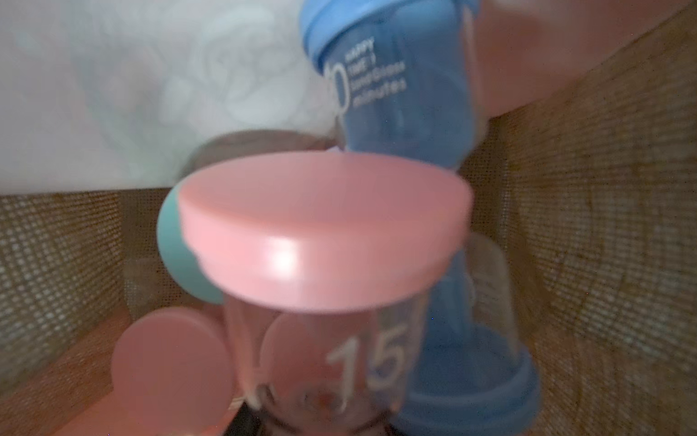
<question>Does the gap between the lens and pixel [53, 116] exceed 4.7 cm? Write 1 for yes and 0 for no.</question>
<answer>1</answer>
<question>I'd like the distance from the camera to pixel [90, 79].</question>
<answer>The camera is 6.0 cm from pixel [90, 79].</answer>
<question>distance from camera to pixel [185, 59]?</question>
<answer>It's 6.4 cm away.</answer>
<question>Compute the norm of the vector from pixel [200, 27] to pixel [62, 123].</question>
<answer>Estimated: 3.8 cm.</answer>
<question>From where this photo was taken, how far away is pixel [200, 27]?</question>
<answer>Close to 6.0 cm.</answer>
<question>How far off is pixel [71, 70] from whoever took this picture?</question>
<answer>I'd estimate 5.7 cm.</answer>
